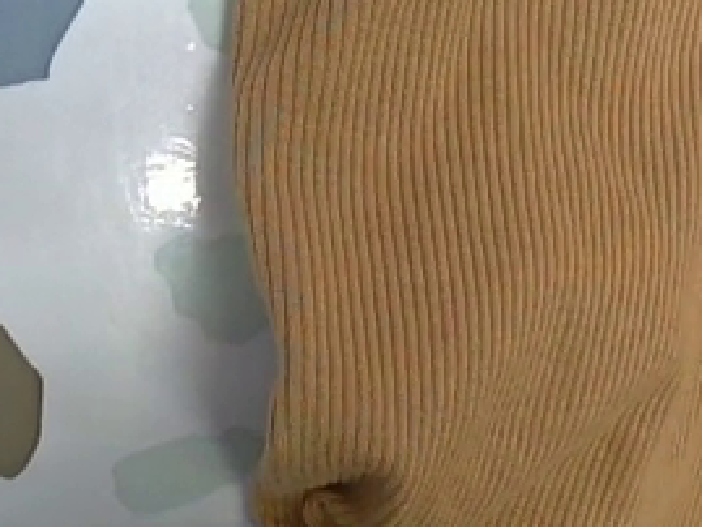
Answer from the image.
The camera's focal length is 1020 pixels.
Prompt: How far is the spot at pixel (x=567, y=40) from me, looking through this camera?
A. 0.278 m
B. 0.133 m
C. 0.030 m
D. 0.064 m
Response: B.

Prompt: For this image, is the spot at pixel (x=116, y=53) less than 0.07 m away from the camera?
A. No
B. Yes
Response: A.

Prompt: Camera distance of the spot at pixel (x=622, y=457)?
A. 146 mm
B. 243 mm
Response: A.

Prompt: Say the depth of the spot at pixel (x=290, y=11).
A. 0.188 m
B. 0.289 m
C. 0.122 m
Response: C.

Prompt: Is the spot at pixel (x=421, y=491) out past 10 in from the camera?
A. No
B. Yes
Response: A.

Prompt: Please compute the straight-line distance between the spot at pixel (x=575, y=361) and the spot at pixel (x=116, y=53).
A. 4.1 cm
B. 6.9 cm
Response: B.

